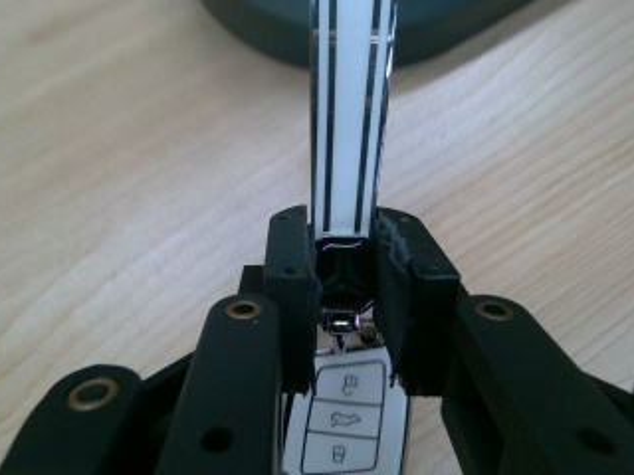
Report the depth value at the spot at pixel (193, 165).
Roughly 16 cm
the depth at the spot at pixel (571, 329)?
Roughly 15 cm
Compute the depth of the spot at pixel (510, 66) in camera coordinates.
Roughly 17 cm
Distance from camera to the key strap at (351, 109): does it exceed 20 cm?
No
Between the spot at pixel (454, 208) and the spot at pixel (357, 268), what's closest to the camera?
The spot at pixel (357, 268)
